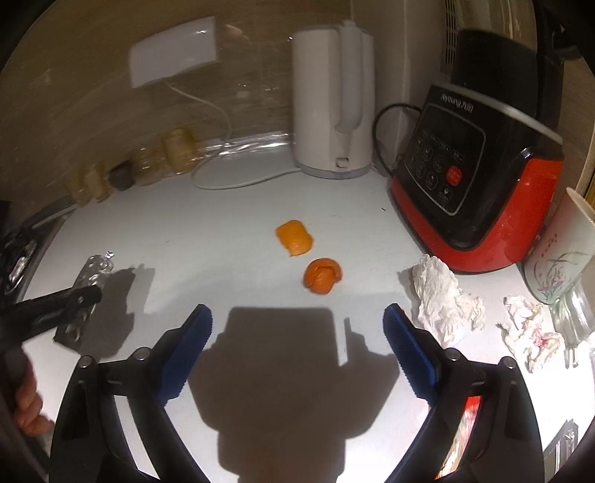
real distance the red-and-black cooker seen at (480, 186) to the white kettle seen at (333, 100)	0.226m
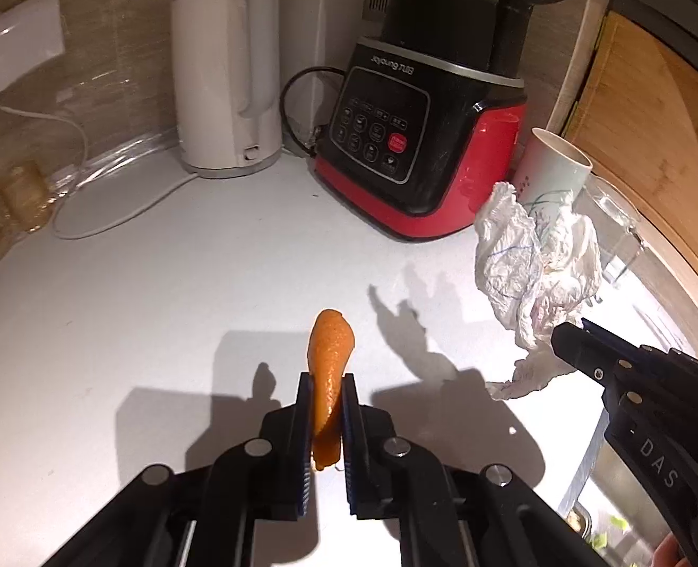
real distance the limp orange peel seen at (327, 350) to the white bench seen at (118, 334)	0.226m
